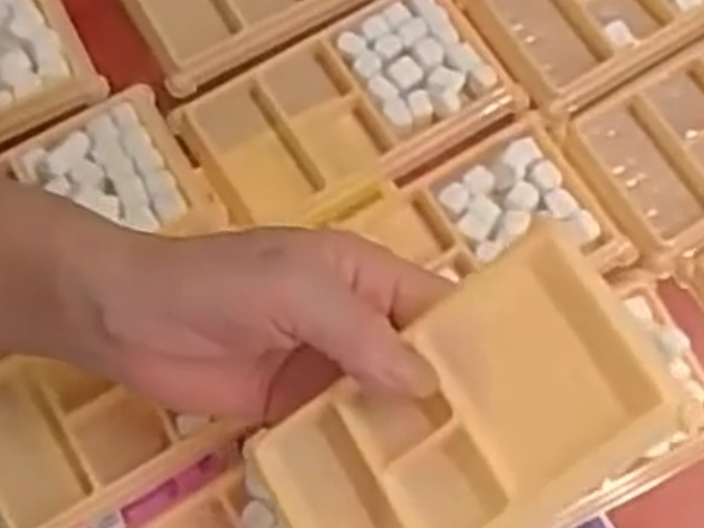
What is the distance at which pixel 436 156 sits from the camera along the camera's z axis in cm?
51.8

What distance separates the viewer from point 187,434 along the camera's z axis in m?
0.482

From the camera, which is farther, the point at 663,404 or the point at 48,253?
the point at 48,253

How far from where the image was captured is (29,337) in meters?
0.417

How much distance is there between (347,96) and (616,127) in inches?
4.76

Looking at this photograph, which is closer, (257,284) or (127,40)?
(257,284)

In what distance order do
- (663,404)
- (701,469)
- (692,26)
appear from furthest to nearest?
(692,26) → (701,469) → (663,404)

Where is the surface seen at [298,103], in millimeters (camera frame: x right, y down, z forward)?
(-24, -72, 537)

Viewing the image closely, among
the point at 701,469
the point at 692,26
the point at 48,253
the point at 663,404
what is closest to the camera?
the point at 663,404

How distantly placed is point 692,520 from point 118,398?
0.233m

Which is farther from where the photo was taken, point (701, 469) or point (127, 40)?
point (127, 40)

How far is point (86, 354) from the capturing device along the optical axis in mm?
405

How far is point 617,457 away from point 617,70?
218mm

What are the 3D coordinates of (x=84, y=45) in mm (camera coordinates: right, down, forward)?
(-120, -99, 545)

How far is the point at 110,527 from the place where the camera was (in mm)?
481

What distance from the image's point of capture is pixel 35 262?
15.65 inches

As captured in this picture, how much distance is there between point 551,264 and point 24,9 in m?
0.290

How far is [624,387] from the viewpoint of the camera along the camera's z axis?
1.191ft

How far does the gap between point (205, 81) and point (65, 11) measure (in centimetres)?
7.5

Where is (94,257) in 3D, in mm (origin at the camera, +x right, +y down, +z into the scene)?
(-83, -2, 393)

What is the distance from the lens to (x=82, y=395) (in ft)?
1.604

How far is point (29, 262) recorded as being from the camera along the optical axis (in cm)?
39.9

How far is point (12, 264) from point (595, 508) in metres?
0.234
